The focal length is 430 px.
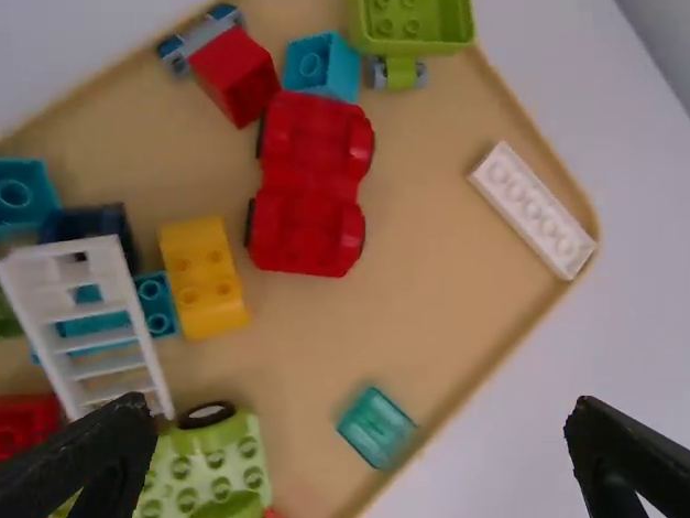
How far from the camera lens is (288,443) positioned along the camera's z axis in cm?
24.1

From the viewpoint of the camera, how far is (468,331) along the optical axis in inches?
10.55

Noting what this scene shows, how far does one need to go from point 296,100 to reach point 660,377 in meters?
0.318

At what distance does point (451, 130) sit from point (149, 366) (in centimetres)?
21.9

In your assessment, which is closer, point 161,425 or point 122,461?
point 122,461

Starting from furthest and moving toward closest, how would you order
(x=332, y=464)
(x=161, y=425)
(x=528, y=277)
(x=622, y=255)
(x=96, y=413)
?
1. (x=622, y=255)
2. (x=528, y=277)
3. (x=332, y=464)
4. (x=161, y=425)
5. (x=96, y=413)

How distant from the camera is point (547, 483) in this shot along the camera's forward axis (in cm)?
28.0

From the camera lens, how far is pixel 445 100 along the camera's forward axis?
27.2cm

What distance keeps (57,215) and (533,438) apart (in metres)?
0.303

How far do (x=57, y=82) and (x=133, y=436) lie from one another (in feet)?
0.700

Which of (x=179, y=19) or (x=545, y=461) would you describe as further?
(x=545, y=461)

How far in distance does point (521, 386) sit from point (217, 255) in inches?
8.23

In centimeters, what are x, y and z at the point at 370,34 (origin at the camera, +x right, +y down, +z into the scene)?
(1.4, -12.4, 23.7)

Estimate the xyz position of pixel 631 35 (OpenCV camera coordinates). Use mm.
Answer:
(215, -167, 315)

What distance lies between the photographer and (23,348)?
214 millimetres

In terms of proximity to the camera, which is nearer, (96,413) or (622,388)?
(96,413)

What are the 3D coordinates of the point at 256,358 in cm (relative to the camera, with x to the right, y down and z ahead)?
(-4.9, 5.5, 24.0)

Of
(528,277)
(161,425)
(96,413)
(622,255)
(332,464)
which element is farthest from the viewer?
(622,255)

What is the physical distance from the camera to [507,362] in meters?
0.268

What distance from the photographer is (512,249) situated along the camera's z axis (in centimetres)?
27.8

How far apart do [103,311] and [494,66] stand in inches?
10.40

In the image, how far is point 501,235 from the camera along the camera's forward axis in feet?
0.907

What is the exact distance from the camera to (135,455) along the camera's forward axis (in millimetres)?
89
